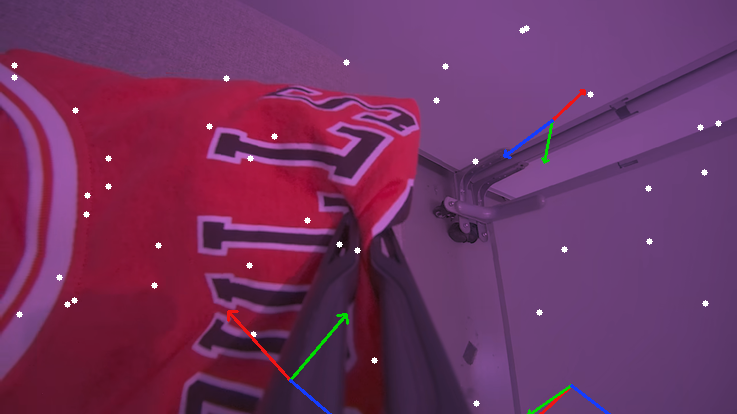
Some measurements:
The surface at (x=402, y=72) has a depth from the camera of 0.616 m.
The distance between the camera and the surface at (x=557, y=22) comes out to 0.502 m.
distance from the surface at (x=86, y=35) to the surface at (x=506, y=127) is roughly 0.820 m
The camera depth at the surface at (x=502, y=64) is 0.587 m.
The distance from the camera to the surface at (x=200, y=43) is 0.204 m.
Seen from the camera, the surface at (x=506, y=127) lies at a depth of 0.761 m.
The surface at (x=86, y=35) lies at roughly 0.158 m from the camera.
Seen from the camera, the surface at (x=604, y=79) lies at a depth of 0.604 m.
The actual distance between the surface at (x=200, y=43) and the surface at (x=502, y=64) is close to 0.588 m.
